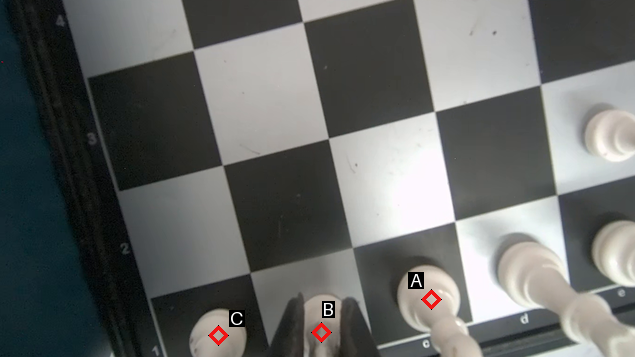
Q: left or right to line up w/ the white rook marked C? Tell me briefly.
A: For the white rook marked C, it's left.
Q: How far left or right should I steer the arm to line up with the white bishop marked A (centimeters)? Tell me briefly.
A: About 3.5 cm right, I think.
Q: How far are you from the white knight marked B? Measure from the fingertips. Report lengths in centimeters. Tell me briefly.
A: My estimate: 0.3 cm.
